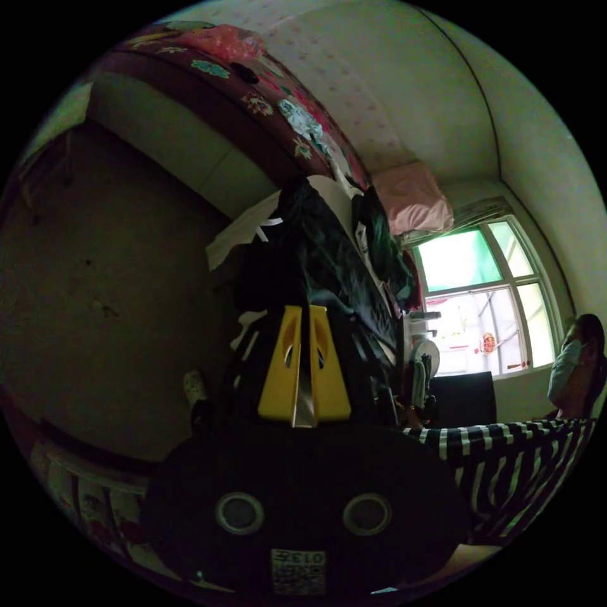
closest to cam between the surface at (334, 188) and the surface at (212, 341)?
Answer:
surface at (334, 188)
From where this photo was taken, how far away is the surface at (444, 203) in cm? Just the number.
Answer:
195.4
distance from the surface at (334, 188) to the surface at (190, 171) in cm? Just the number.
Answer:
92.3
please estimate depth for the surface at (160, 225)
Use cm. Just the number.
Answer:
91.9
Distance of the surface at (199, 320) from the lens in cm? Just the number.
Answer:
111.6
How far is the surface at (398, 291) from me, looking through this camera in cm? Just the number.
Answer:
120.1
